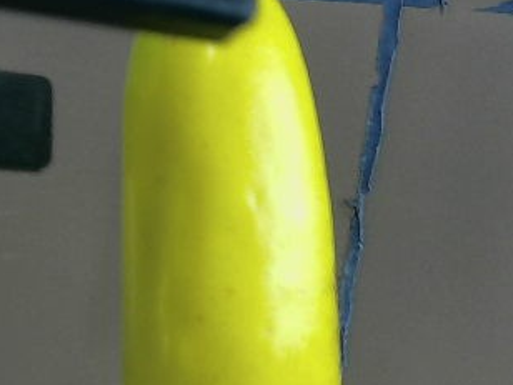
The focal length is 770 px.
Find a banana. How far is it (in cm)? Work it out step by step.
Location: (230, 349)
Endpoints: (124, 264), (332, 264)
Span in the image = 332 - 124 = 208 px
True span ~ 3.6 cm
Depth = focal length * true span / span in the image = 770 * 3.6 / 208 = 13.3 cm
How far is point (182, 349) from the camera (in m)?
0.124
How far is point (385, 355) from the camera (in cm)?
36.4
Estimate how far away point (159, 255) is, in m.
0.129
